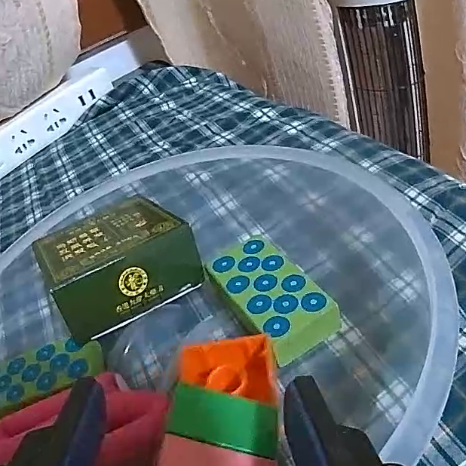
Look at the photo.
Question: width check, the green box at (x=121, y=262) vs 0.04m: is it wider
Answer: yes

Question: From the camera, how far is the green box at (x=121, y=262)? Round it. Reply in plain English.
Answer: In this image, the depth of the green box at (x=121, y=262) is roughly 19cm.

